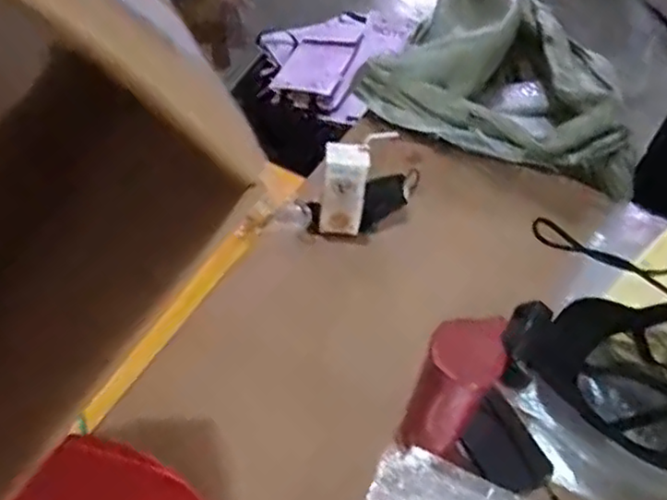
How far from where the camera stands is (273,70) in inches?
52.46

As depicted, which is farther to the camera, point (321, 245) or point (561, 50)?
point (561, 50)

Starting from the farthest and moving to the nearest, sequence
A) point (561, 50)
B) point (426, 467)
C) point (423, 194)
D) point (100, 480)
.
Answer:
point (561, 50) → point (423, 194) → point (426, 467) → point (100, 480)

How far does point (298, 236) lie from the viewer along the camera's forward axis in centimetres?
87.3

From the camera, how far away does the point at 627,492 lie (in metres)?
0.75

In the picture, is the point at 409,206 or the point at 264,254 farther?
the point at 409,206

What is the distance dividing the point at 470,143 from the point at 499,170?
0.07 metres

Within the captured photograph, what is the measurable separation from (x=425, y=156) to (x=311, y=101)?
12.63 inches

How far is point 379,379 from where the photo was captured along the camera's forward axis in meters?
0.83

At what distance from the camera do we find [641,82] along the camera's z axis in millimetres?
2632

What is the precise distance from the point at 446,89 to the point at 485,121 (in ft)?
0.29

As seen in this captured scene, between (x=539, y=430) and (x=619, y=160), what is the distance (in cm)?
50.9

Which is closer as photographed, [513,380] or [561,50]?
[513,380]

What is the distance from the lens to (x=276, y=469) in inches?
30.79

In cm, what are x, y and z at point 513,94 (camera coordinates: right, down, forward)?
(34.7, -30.0, 127.7)

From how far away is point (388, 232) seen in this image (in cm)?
95.8

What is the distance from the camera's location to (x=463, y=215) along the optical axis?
97.4cm

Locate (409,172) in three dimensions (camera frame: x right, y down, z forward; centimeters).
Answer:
(11.3, -11.5, 99.1)

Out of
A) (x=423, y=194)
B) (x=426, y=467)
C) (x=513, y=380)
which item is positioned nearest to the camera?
(x=426, y=467)

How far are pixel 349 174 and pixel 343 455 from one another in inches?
13.79

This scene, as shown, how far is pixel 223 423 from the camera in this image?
775 millimetres

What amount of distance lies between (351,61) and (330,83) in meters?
0.09

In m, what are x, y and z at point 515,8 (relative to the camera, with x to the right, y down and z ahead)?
(0.326, -0.432, 1.187)
